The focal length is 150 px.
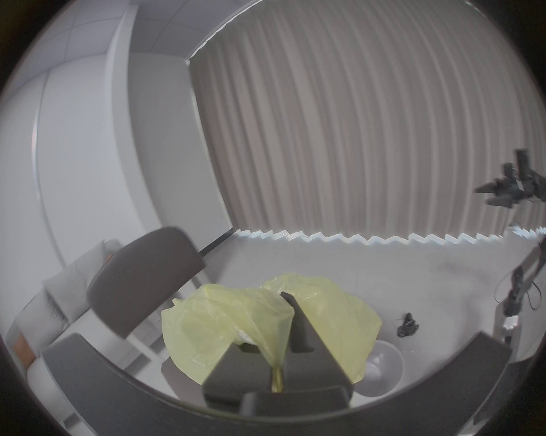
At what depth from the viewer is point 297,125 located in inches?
48.04

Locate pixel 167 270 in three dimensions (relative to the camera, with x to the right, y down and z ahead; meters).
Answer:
(-0.334, 0.158, 0.384)

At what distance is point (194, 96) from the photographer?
5.098ft

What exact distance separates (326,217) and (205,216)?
4.911 ft

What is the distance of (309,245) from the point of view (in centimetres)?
150.6

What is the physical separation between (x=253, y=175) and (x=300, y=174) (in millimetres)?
573

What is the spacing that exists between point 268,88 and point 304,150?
29.65 inches

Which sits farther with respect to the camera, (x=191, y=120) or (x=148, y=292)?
(x=191, y=120)

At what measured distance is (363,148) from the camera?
996mm

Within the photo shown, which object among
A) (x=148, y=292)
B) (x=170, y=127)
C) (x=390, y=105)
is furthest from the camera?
(x=170, y=127)

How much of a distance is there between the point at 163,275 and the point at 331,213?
4.589ft

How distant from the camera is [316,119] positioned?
3.614 ft

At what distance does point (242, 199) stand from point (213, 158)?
0.711 metres

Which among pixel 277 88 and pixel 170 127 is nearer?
pixel 277 88

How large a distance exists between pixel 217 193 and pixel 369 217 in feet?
6.293

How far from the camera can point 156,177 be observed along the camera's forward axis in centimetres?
131.1

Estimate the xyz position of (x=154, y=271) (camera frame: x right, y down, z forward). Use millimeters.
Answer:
(-358, 154, 348)

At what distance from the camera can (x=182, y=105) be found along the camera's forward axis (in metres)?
1.455

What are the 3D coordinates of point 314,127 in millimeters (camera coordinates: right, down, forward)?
(353, -806, 1125)

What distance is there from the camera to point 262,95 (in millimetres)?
1205

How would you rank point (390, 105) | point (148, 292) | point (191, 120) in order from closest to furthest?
point (148, 292) < point (390, 105) < point (191, 120)

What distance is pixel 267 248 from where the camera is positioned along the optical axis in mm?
1668

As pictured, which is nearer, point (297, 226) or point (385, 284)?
point (385, 284)
